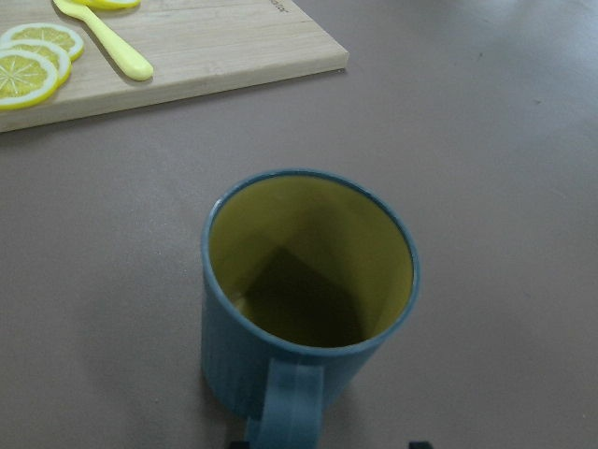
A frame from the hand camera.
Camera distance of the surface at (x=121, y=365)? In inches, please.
8.4in.
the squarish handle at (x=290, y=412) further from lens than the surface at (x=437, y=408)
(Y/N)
N.
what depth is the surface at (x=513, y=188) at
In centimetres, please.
36.8cm.
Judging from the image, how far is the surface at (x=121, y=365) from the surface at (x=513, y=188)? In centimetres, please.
32.5cm.
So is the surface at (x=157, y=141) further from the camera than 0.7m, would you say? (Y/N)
N.
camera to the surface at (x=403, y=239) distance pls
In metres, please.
0.177m.
